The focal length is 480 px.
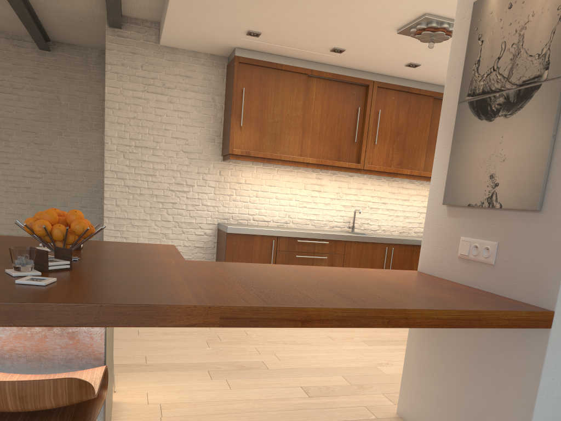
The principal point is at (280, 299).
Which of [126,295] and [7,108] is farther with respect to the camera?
[7,108]

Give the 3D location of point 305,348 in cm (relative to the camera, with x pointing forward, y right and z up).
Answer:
(422, 22, -43)

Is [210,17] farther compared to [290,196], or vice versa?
[290,196]

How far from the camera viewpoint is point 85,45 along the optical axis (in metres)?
6.38

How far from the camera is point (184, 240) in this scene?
584cm

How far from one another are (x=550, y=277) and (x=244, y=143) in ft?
13.4

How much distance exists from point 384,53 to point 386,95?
880mm

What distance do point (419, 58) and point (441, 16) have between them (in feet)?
3.74

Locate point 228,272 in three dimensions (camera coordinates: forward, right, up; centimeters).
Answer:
(217, -24, 12)

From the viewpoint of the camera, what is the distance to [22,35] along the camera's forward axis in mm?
6179

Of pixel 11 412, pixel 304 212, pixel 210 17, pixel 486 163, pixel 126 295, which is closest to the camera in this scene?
pixel 11 412

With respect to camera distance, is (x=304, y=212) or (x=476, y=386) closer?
(x=476, y=386)

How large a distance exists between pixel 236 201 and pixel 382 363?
2947mm

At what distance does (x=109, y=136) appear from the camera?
210 inches

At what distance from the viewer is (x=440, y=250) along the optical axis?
2.66m

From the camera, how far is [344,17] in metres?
4.05

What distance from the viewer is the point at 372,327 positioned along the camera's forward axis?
1.70 m

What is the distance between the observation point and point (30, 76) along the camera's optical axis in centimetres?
631

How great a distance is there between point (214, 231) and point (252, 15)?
8.04 ft

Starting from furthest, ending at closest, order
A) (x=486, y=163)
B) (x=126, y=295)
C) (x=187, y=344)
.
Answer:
(x=187, y=344), (x=486, y=163), (x=126, y=295)

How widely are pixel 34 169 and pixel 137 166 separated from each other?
2.05 m

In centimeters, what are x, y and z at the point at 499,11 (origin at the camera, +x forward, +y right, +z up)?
(223, 102, 134)

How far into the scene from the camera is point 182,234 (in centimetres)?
582
